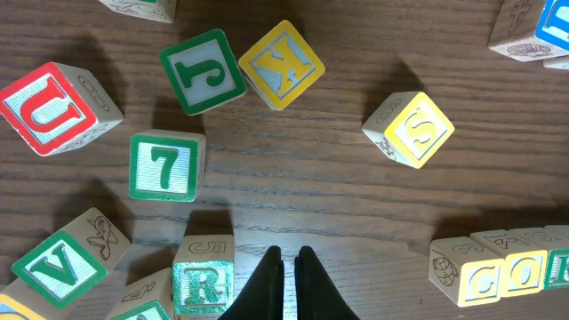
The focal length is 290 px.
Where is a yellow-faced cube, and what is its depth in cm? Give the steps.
Pixel: (407, 127)
Endpoints: (383, 102), (434, 152)
Apparent span = sqrt((434 - 383)^2 + (152 - 102)^2) = 71 px
True span ≈ 3.9 cm
Distance = focal length * true span / apparent span = 290 * 3.9 / 71 = 15.9 cm
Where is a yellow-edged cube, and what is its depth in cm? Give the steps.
Pixel: (524, 256)
Endpoints: (507, 231), (515, 295)
Apparent span = sqrt((515 - 507)^2 + (295 - 231)^2) = 64 px
True span ≈ 4.1 cm
Distance = focal length * true span / apparent span = 290 * 4.1 / 64 = 18.6 cm
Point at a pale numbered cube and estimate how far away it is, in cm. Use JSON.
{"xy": [60, 110], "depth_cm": 12.2}
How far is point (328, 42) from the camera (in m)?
0.16
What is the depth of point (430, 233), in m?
0.20
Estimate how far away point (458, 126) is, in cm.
18.6
